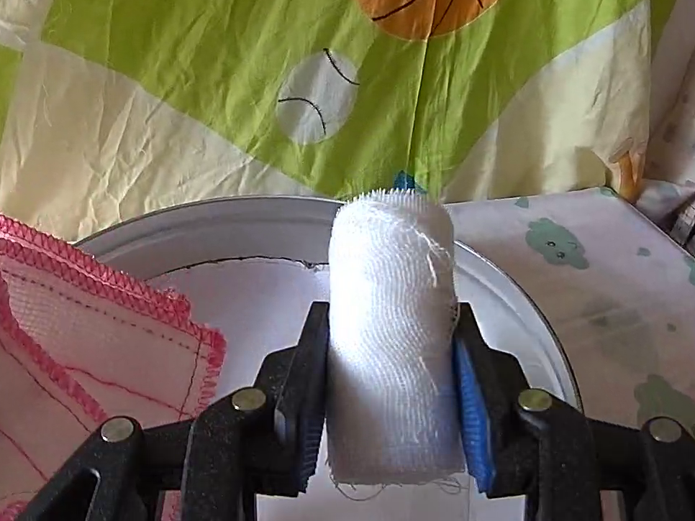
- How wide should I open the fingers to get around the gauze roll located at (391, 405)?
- 2.9 cm
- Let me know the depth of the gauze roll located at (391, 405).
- 8.9 cm
